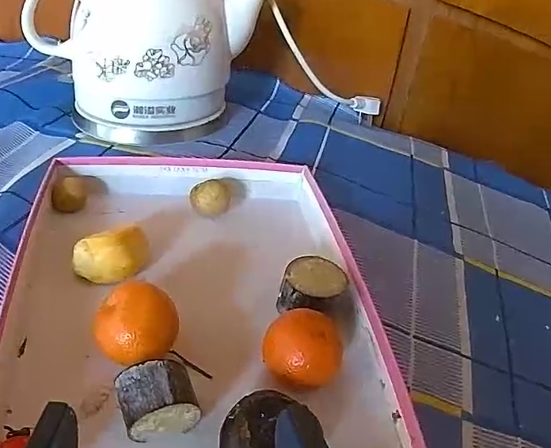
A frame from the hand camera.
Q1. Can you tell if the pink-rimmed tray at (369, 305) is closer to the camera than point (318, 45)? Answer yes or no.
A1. yes

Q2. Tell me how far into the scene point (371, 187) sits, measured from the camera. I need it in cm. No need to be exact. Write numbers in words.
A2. forty-four centimetres

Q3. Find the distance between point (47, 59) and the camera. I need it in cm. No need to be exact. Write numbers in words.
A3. fifty-nine centimetres

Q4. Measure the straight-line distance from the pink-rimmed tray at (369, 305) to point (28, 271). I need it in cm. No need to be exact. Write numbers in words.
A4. nineteen centimetres

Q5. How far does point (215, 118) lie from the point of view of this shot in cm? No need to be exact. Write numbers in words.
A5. forty-eight centimetres

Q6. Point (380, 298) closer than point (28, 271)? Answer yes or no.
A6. no

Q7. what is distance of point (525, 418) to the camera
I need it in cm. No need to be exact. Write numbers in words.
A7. twenty-six centimetres

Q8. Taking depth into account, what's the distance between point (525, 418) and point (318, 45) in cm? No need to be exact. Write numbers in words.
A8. forty-six centimetres

